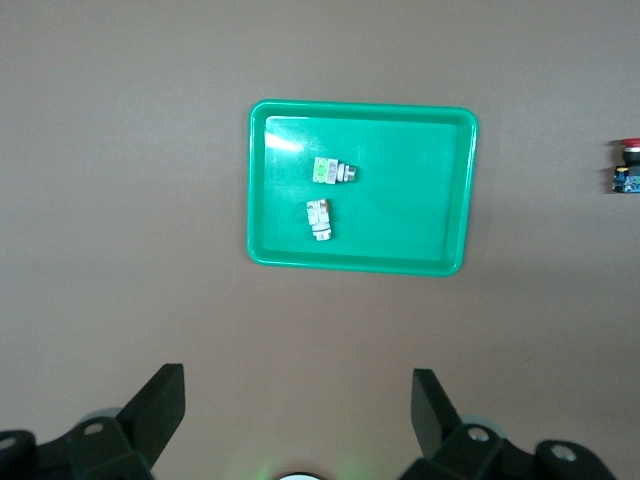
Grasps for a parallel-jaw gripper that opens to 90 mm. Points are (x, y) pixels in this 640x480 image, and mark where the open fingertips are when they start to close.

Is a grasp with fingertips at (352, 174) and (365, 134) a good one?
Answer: No

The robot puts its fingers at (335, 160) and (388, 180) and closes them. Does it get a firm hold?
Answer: No

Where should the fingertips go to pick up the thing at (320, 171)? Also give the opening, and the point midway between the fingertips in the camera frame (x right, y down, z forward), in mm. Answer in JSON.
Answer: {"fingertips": [[332, 189], [336, 153]], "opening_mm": 56, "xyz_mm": [18, -112, 601]}

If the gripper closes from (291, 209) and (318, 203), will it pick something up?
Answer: No

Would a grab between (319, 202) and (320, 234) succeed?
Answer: No

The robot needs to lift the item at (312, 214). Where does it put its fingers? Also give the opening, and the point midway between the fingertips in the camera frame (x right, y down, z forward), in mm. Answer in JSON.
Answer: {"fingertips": [[304, 219], [335, 216]], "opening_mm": 51, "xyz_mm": [-5, -41, 616]}

